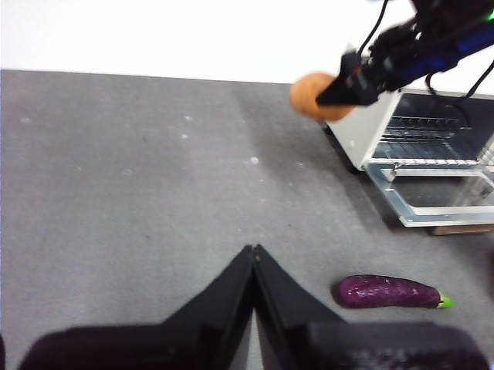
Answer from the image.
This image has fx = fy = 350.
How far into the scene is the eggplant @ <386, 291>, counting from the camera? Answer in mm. Its depth is about 454 mm.
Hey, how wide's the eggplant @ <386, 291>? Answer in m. Approximately 0.038 m.
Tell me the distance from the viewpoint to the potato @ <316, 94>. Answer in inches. 19.0 in or so.
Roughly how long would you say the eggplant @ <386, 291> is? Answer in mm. Roughly 145 mm at its longest.
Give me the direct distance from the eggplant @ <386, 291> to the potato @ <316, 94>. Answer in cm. I get 27.8 cm.
